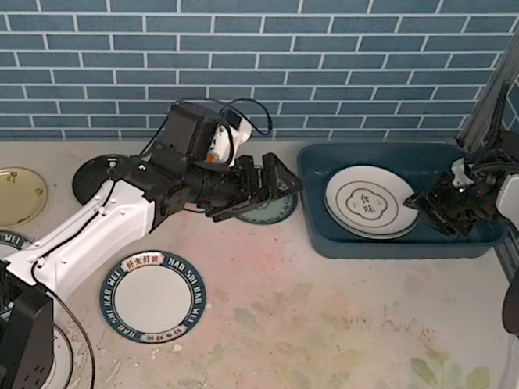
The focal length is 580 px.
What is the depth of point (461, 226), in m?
0.962
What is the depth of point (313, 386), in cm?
90.1
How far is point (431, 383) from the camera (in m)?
0.908
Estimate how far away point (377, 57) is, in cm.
112.0
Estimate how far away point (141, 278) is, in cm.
102.3
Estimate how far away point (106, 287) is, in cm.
100.3
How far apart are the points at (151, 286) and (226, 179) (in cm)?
32.8
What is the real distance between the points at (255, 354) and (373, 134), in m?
0.615
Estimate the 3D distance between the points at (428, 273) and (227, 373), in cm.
42.3
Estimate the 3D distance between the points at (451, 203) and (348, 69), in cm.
35.4
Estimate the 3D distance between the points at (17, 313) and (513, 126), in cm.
105.5
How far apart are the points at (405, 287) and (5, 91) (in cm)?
86.2
